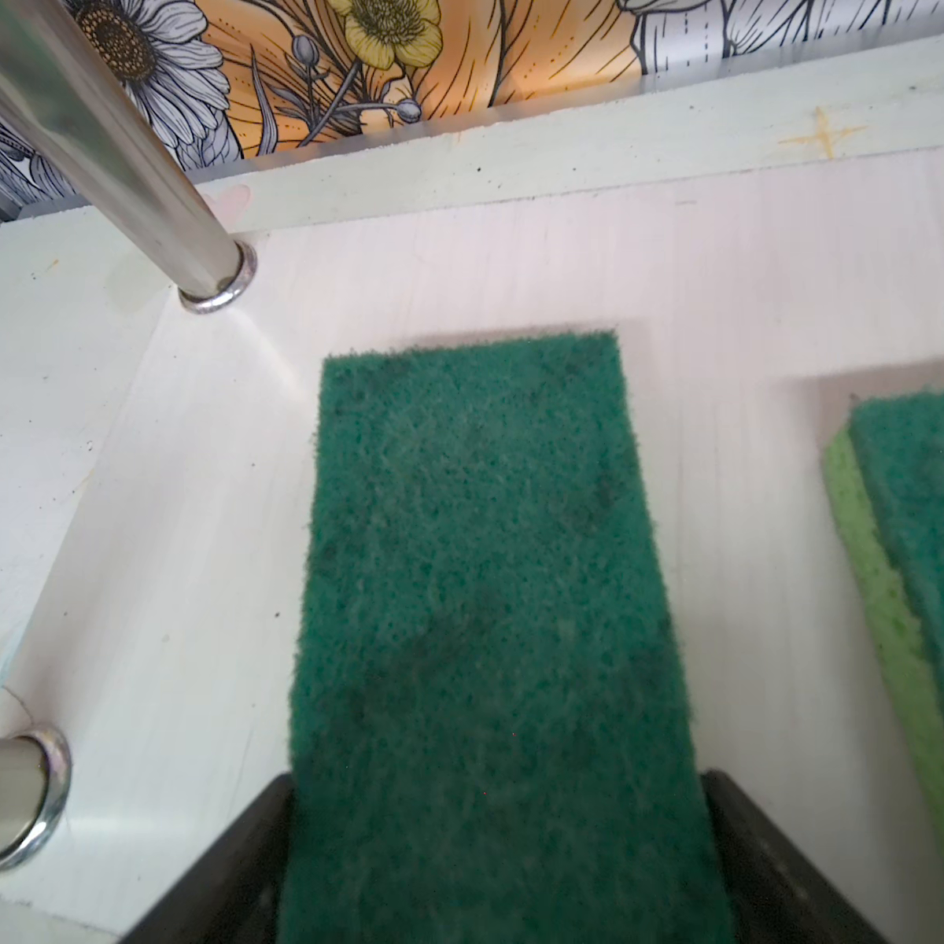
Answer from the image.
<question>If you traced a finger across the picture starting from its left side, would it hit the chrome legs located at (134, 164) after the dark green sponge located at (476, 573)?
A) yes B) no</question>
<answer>B</answer>
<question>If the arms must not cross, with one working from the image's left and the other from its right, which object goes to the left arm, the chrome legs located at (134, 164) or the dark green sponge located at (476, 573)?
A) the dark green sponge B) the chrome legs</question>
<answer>B</answer>
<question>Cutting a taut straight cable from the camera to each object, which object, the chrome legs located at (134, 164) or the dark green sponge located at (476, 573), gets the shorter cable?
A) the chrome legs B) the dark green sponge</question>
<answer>B</answer>
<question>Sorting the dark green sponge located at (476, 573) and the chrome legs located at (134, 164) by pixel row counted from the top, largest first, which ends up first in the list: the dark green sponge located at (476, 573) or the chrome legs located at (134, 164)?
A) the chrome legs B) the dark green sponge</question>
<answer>B</answer>
